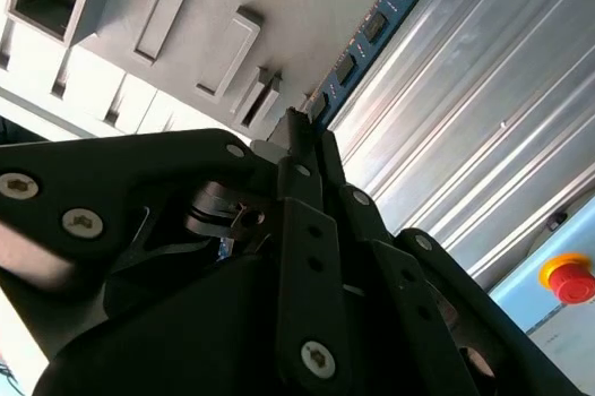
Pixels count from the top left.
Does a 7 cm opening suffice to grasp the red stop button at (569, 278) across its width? Yep
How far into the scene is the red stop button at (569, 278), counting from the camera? It's about 31 cm away.
